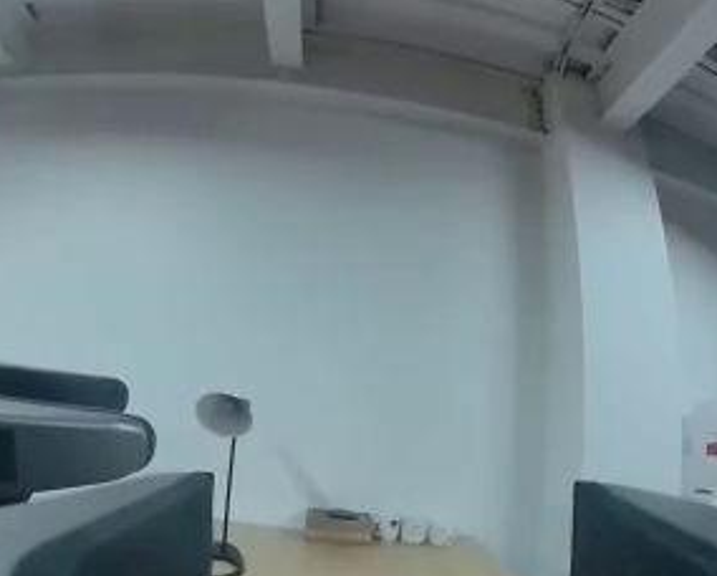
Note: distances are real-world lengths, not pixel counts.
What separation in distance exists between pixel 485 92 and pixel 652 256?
1120mm

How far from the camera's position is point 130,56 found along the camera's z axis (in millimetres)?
1666

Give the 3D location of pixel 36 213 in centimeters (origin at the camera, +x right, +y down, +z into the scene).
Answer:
(-149.1, -35.4, 148.6)

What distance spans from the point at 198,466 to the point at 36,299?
998mm

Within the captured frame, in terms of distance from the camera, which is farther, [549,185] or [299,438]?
[549,185]

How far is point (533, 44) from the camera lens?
1616mm

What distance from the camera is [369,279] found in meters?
1.519

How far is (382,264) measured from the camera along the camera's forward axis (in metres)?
1.542

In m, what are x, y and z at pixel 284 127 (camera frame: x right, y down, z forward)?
(-0.349, -0.743, 1.701)

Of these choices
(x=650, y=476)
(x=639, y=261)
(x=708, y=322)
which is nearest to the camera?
(x=650, y=476)

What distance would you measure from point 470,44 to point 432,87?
0.316 m

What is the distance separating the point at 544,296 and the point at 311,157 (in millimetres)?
1196

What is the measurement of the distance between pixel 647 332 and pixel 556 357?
0.393 m

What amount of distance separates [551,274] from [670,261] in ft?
2.796

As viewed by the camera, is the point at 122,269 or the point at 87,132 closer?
the point at 122,269

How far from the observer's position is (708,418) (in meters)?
1.278

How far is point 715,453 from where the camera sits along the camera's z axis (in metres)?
1.180

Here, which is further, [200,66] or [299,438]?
[200,66]

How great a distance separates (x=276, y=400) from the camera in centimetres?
135.7

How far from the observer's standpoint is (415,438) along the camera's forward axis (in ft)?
4.440

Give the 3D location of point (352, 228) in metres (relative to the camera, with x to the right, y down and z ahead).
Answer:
(-0.027, -0.246, 1.576)

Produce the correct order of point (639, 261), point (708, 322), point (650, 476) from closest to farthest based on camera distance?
point (650, 476) → point (639, 261) → point (708, 322)

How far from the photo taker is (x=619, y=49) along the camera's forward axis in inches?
55.05
